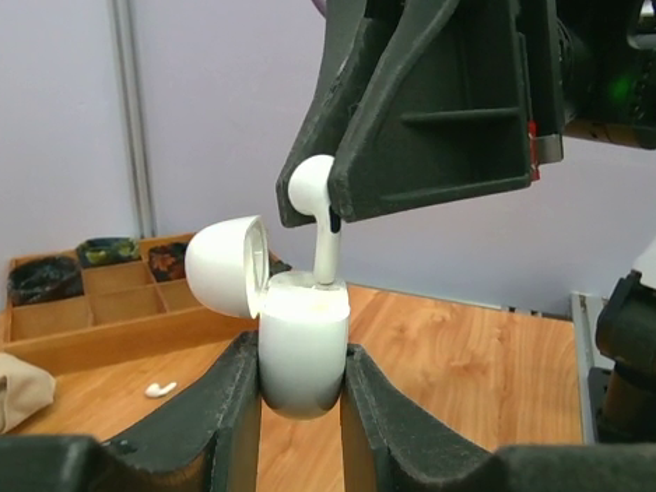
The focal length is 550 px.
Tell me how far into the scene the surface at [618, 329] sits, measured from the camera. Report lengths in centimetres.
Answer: Approximately 45.7 cm.
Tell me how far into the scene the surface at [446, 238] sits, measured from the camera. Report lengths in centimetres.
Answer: That's 83.7 cm.
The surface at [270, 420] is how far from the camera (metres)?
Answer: 0.515 m, roughly.
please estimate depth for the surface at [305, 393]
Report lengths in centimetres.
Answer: Depth: 11.7 cm.
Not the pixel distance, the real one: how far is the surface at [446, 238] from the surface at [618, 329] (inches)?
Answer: It comes to 15.5 in.
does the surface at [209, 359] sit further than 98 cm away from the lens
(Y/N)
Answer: N.
